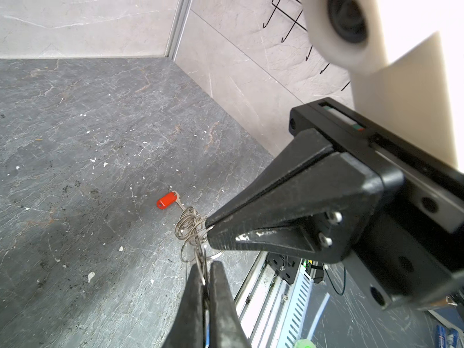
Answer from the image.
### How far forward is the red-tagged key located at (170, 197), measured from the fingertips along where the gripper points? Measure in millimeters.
285

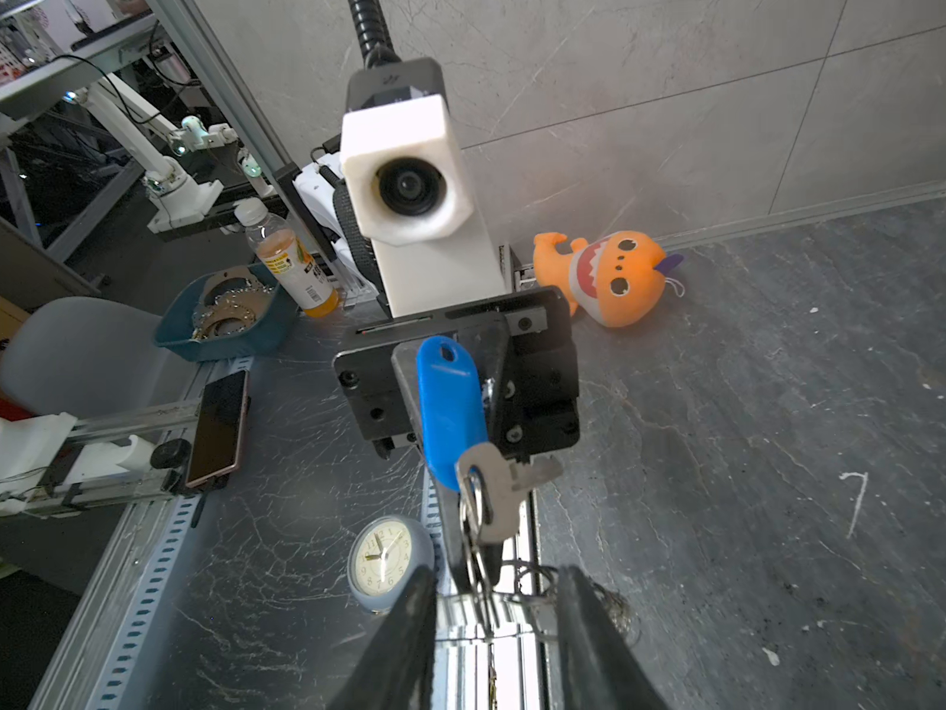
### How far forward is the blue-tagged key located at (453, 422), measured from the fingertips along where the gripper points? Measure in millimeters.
41

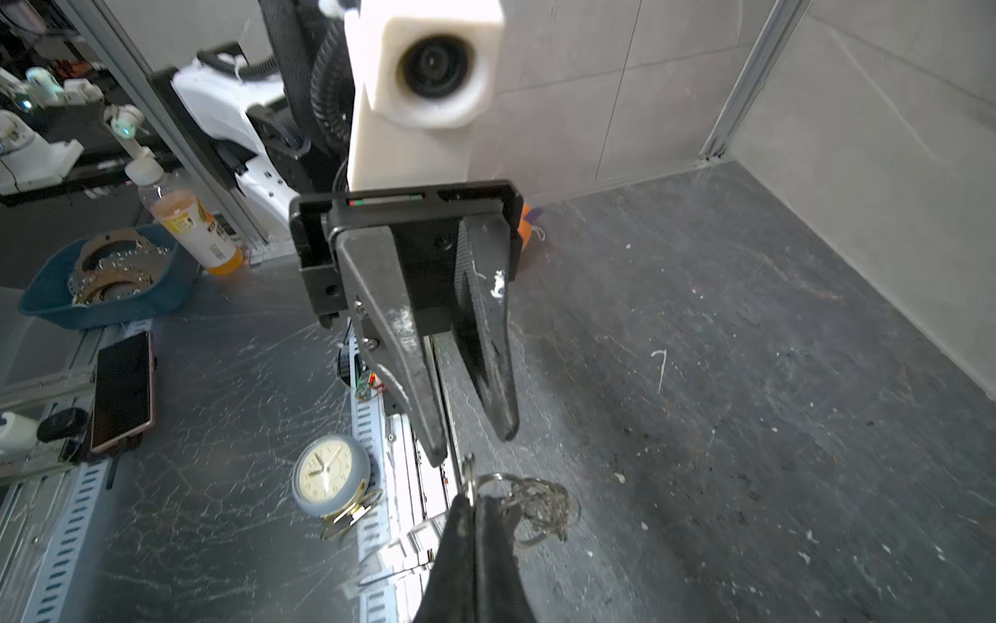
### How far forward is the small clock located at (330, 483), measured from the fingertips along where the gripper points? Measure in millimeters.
218

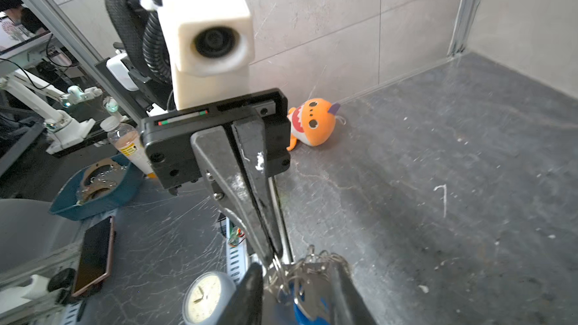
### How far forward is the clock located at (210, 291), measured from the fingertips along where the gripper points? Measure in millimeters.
174

